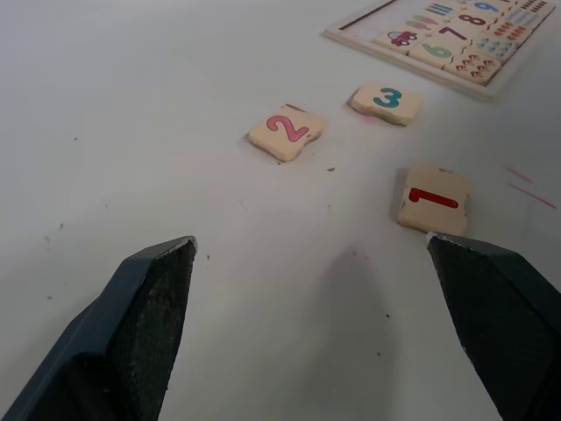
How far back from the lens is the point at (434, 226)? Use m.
approx. 0.143 meters
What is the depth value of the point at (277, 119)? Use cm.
approx. 17.9 centimeters
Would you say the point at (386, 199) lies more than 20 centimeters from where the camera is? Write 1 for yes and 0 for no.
0
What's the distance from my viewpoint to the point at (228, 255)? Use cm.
approx. 13.0 centimeters
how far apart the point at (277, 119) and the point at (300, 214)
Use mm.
approx. 60 millimeters
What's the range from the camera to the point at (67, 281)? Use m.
approx. 0.120 meters
